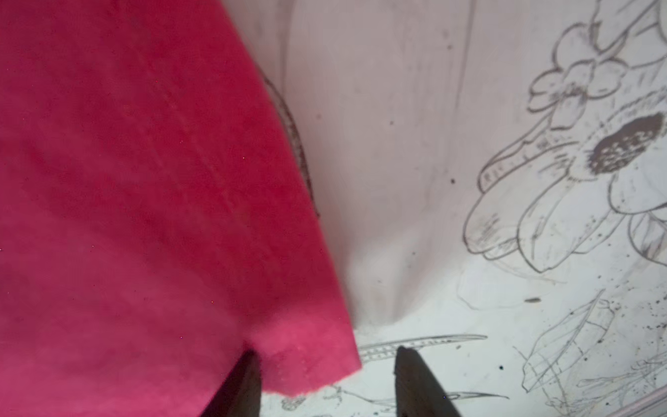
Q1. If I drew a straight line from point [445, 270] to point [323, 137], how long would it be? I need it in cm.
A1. 5.7 centimetres

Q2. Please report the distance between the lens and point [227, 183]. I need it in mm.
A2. 67 millimetres

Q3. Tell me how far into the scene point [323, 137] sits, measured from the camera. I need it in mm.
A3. 69 millimetres

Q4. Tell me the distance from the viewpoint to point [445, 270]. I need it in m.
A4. 0.101 metres

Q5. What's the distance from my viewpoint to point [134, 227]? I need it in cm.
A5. 6.7 centimetres

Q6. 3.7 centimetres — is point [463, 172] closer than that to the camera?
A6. no

